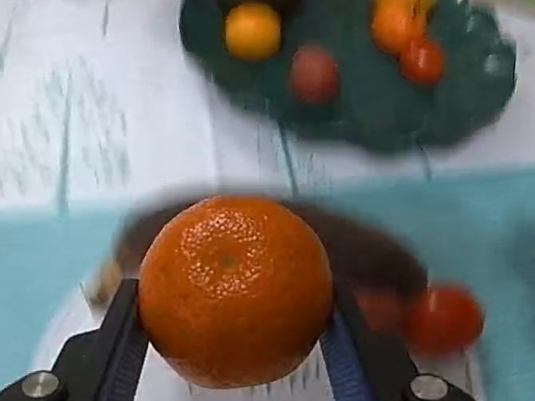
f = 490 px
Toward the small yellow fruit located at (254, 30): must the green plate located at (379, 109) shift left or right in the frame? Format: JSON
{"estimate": "left"}
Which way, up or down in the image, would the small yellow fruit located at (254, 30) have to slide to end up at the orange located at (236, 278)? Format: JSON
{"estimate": "down"}
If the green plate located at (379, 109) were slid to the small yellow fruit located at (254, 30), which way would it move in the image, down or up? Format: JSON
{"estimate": "up"}
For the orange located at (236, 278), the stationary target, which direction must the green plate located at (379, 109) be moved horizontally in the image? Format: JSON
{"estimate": "left"}
